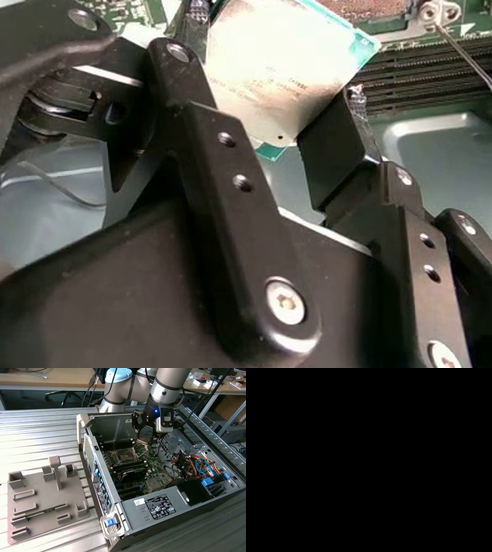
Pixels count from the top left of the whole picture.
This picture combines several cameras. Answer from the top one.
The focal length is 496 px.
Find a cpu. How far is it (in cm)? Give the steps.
Location: (292, 32)
Edges: (214, 4), (326, 103)
Size in pixels = √((326 - 214)² + (103 - 4)²) = 149 px
True size ≈ 4.5 cm
Distance = focal length × true size / size in pixels = 496 × 4.5 / 149 = 15.0 cm
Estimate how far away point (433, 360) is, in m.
0.073
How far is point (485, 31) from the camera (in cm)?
24.6
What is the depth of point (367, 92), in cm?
27.2
